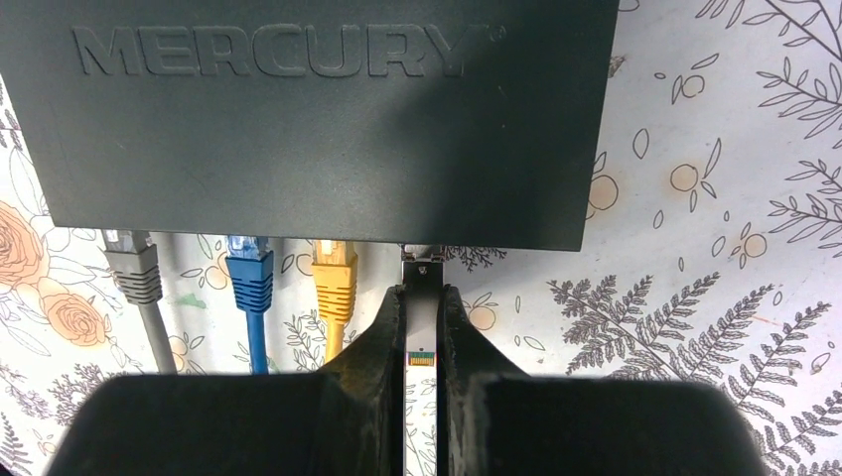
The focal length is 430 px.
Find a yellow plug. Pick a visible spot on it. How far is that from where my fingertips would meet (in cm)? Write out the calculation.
Where the fingertips would meet: at (422, 295), depth ≈ 14.9 cm
Yellow plug: at (335, 278), depth ≈ 13.9 cm
Ahead = object depth − fingertip depth = 13.9 − 14.9 = -1.0 cm
Right of the fingertips ≈ -2.8 cm
Down from the fingertips ≈ -0.7 cm
Total distance = √(ahead² + right² + down²) = √((-1.0)² + (-2.8)² + (-0.7)²) = 3.1 cm
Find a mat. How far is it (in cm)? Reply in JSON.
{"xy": [695, 297], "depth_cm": 14.5}
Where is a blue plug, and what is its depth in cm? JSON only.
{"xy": [250, 280], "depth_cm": 14.3}
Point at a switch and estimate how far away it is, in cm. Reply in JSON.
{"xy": [318, 119], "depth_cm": 10.8}
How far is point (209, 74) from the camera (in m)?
0.11
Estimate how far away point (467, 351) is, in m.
0.09
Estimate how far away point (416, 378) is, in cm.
17.2
